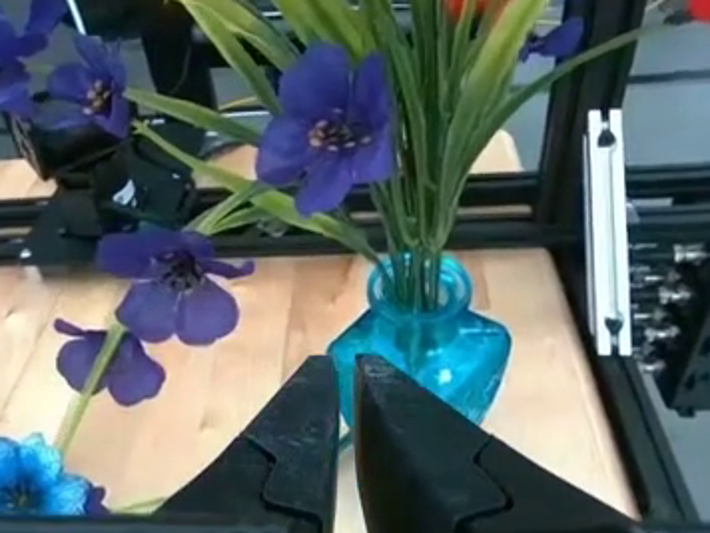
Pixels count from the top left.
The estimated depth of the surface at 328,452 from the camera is 71 mm.
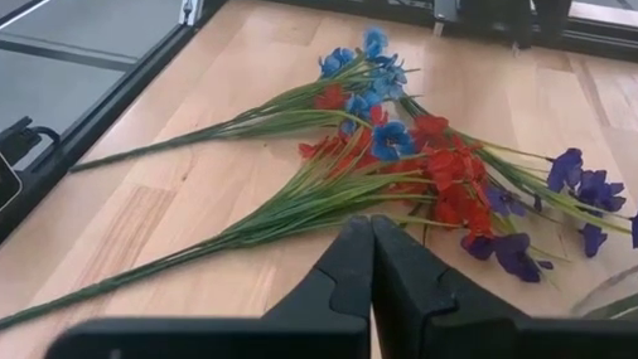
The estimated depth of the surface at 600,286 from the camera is 233 mm.
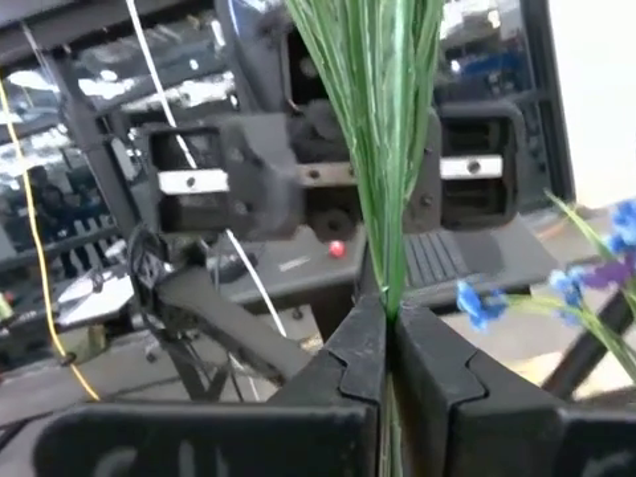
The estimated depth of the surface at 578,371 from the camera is 379 mm.
